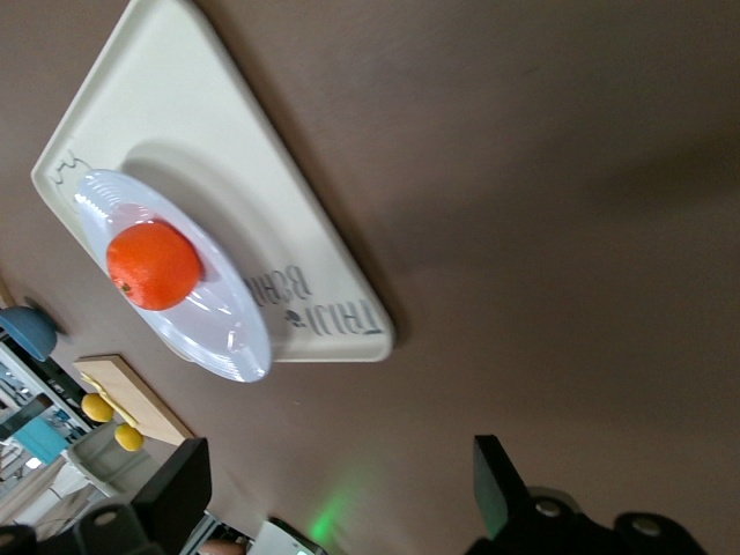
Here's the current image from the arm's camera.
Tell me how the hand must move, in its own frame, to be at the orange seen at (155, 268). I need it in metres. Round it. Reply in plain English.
Head 0.16 metres left, 0.05 metres up and 0.20 metres forward.
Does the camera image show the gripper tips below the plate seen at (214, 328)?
Yes.
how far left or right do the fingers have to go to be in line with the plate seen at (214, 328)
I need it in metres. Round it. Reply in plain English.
0.14 metres left, roughly.
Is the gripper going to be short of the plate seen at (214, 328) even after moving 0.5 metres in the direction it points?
No
